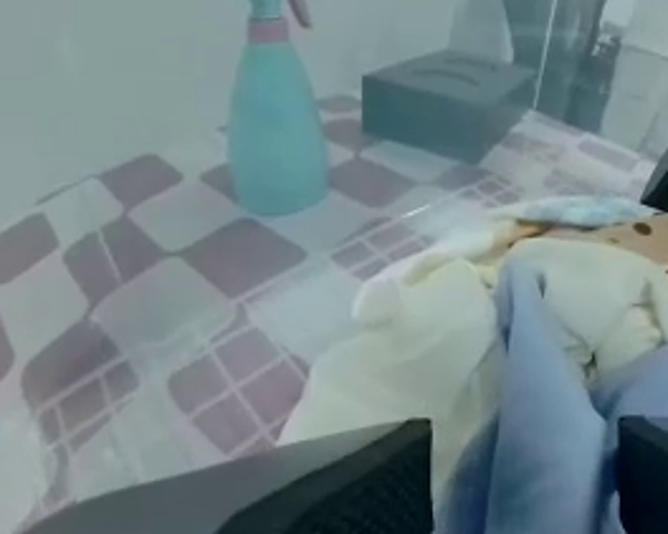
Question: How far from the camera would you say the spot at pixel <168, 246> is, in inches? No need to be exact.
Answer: ~13 inches.

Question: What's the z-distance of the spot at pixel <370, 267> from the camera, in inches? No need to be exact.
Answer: ~11 inches.

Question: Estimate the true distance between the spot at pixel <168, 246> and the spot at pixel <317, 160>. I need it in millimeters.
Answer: ~137 millimeters.

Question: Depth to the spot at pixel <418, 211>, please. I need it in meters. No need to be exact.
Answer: ~0.33 meters.

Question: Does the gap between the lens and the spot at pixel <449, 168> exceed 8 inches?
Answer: Yes.

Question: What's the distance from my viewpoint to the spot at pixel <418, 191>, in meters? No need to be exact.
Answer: ~0.36 meters.

